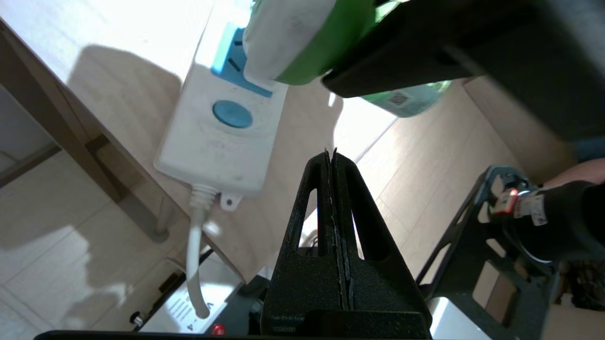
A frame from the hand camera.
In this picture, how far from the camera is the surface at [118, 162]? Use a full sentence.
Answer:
The surface at [118, 162] lies at roughly 0.826m from the camera.
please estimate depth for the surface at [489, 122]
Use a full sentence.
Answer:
The surface at [489, 122] has a depth from the camera of 1.564m.
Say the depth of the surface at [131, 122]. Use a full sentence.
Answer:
The surface at [131, 122] has a depth from the camera of 0.180m.
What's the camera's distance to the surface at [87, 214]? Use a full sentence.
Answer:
The surface at [87, 214] is at a depth of 0.779m.
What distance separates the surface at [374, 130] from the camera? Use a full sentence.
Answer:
The distance from the camera to the surface at [374, 130] is 0.273m.
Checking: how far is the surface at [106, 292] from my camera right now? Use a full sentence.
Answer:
The camera is separated from the surface at [106, 292] by 0.772m.
